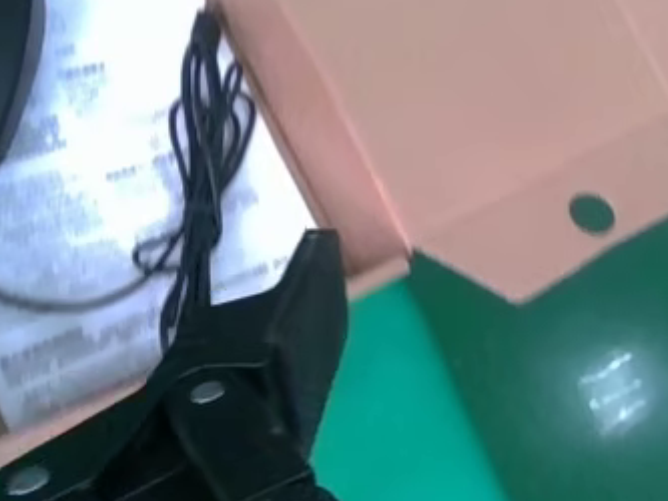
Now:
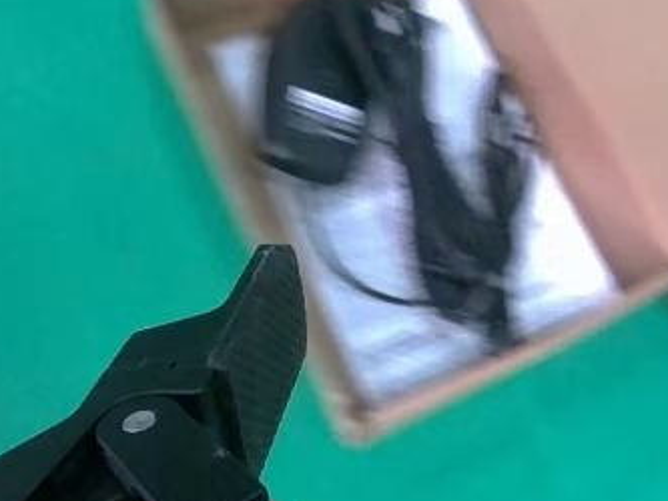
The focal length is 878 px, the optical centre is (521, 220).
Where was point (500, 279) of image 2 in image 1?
[207, 266]
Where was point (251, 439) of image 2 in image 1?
on the gripper
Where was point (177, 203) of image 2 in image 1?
out of view
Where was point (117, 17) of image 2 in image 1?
out of view
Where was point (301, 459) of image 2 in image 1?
out of view
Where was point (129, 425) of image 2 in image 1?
on the gripper
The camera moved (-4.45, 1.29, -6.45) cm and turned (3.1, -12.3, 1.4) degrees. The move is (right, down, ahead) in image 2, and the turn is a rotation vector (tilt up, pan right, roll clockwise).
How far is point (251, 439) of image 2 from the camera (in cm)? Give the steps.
In image 1: it moves with the camera, so can't triangulate
Estimated depth ~ 11.8 cm
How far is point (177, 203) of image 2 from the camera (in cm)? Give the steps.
In image 1: out of view, so can't triangulate
Estimated depth ~ 43.2 cm
